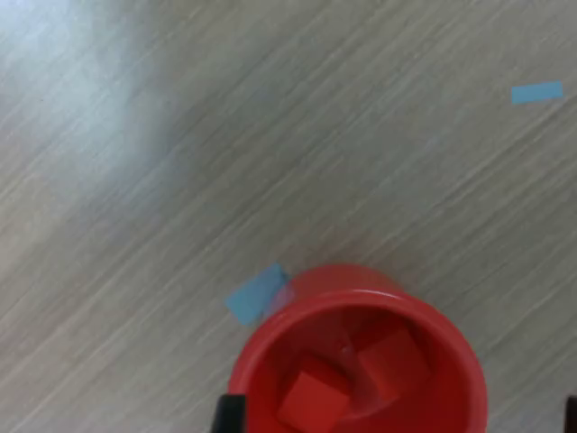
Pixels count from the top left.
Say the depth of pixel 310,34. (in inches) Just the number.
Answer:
9.9
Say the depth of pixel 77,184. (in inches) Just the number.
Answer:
10.4
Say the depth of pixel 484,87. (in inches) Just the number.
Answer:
10.1
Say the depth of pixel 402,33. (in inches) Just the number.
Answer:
9.9
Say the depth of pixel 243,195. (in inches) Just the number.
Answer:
10.4
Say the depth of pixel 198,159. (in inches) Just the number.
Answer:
10.3
